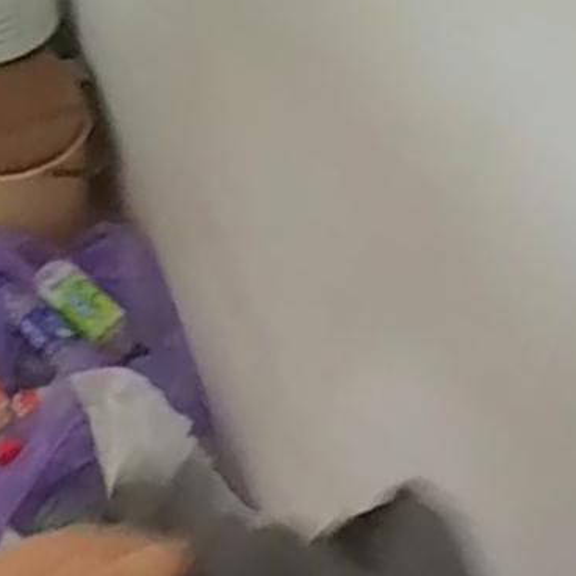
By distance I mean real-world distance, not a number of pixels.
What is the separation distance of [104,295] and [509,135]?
0.943m

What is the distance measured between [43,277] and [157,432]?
0.314m

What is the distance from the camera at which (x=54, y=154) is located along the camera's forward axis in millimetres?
1439

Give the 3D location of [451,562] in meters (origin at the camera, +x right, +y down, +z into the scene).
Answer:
(0.058, 0.098, 0.359)

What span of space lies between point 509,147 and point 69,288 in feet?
3.128

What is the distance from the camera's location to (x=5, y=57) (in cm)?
151.5

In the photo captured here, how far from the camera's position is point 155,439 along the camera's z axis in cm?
135.6

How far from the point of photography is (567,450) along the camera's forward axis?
57.3 centimetres

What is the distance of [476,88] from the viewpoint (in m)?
0.667

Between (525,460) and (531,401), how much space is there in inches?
1.43

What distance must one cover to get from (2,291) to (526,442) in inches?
42.40

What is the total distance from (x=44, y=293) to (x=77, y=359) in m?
0.113

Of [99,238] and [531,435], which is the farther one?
[99,238]

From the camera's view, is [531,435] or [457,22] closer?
[531,435]

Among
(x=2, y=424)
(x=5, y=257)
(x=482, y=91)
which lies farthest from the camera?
(x=5, y=257)

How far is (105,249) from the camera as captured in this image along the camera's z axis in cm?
148.5

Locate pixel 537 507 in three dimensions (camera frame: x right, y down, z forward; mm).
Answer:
(142, 126, 585)

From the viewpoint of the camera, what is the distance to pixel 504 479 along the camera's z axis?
0.634 meters

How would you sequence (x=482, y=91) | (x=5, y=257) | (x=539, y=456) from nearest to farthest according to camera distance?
(x=539, y=456) → (x=482, y=91) → (x=5, y=257)

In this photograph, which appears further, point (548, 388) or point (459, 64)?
point (459, 64)

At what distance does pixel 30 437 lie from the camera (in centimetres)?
139.8

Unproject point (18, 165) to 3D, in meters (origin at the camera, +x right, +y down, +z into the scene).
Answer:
(-0.393, -0.179, 1.418)

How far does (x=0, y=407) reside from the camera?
4.650 feet
